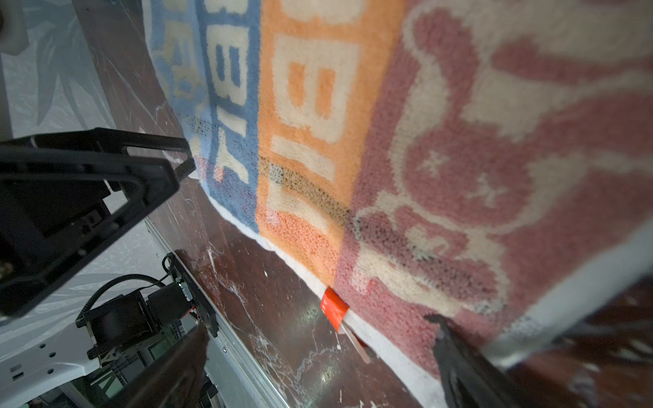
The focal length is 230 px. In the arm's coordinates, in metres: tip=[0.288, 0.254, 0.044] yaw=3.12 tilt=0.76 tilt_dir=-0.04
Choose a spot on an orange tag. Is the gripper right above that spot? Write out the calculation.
Orange tag: at (334, 308)
Spot straight below the gripper: (359, 291)
Offset right in the picture ~ -0.014 m
Offset up in the picture ~ -0.020 m
Picture right, in the arm's axes = (cos(yaw), sin(yaw)) = (cos(3.12), sin(3.12)) = (-1.000, 0.022)
Picture up, in the arm's axes = (-sin(yaw), cos(yaw)) = (-0.022, -1.000)
Move = offset right * picture right + offset up * picture up = -0.014 * (-1.000, 0.022) + (-0.020) * (-0.022, -1.000) = (0.014, 0.020) m
Goal = tip + move = (0.288, 0.254) + (0.014, 0.020) = (0.302, 0.274) m
Distance to move = sqrt(0.014**2 + 0.020**2) = 0.024 m
Lined up (within 0.02 m)? 0.024 >= 0.02, so no
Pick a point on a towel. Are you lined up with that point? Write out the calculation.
Towel: at (422, 143)
Spot straight below the gripper: (359, 291)
Offset right in the picture ~ 0.017 m
Offset up in the picture ~ 0.071 m
Picture right, in the arm's axes = (cos(yaw), sin(yaw)) = (cos(3.12), sin(3.12)) = (-1.000, 0.022)
Picture up, in the arm's axes = (-sin(yaw), cos(yaw)) = (-0.022, -1.000)
Move = offset right * picture right + offset up * picture up = 0.017 * (-1.000, 0.022) + 0.071 * (-0.022, -1.000) = (-0.019, -0.071) m
Goal = tip + move = (0.288, 0.254) + (-0.019, -0.071) = (0.269, 0.183) m
Distance to move = sqrt((-0.019)**2 + (-0.071)**2) = 0.073 m
Lined up (within 0.02 m)? 0.073 >= 0.02, so no
